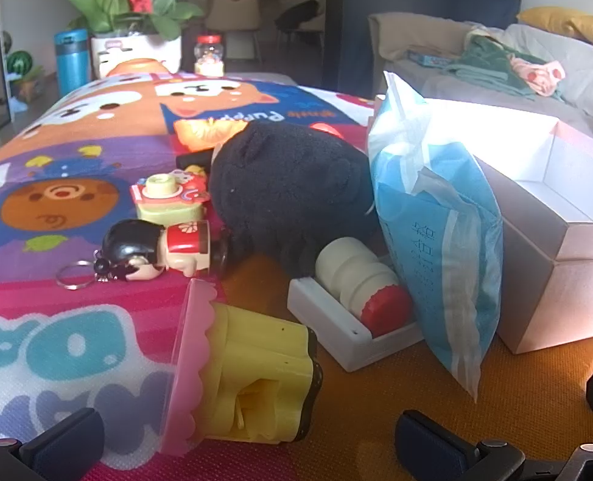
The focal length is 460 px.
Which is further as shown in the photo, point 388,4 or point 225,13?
point 225,13

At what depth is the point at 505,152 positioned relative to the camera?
37.3cm

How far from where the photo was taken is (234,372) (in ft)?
0.399

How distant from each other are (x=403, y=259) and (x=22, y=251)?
0.686 ft

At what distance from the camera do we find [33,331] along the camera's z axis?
0.587 feet

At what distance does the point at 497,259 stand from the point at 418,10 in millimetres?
2234

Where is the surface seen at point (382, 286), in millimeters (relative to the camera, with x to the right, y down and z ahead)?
(34, 18, 179)

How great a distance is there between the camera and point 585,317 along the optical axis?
19.5 centimetres

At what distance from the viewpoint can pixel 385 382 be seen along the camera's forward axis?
17.4 cm

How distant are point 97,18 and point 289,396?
1.278 metres

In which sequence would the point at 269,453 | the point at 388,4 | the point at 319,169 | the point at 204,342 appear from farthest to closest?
the point at 388,4 → the point at 319,169 → the point at 269,453 → the point at 204,342

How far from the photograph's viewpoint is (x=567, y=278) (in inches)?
6.86

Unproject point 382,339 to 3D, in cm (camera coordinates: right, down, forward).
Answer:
(3.5, 3.9, 17.7)

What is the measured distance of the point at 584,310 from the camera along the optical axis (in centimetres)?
19.2

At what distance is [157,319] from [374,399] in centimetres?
10.1

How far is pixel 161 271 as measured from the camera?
220 millimetres

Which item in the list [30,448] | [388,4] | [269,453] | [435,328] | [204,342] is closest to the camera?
[30,448]

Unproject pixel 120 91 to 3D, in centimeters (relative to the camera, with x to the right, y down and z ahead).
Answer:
(-20.6, -18.7, 50.5)

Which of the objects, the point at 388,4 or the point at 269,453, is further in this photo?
the point at 388,4

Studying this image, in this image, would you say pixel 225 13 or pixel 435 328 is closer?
pixel 435 328

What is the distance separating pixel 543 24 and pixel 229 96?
185.9 cm

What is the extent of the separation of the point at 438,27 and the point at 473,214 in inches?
81.92

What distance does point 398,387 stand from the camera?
17.2cm
